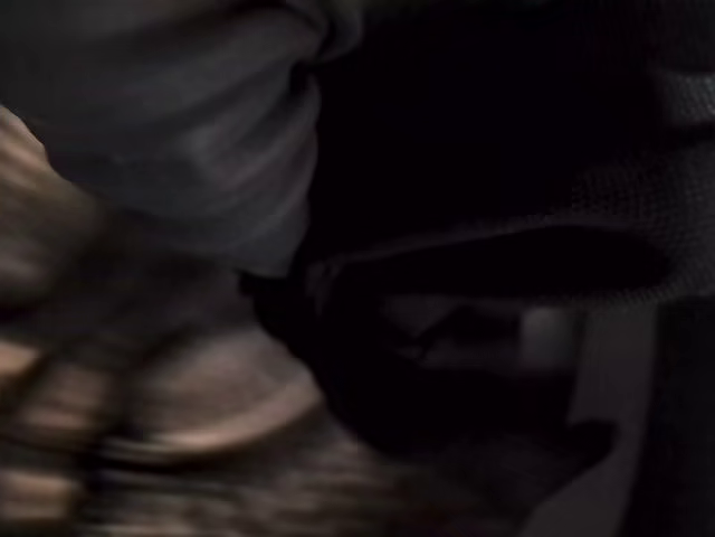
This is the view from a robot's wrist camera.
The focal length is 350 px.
Q1. How much farther from the camera is the surface at [173, 244] than the surface at [137, 129]? Measure in cm.
A1. 3 centimeters.

Q2. What is the distance between the camera and the surface at [76, 142]? Measure in cm.
A2. 7 centimeters.

Q3. Looking at this photo, what's the depth of the surface at [117, 145]? Measure in cm.
A3. 7 centimeters.

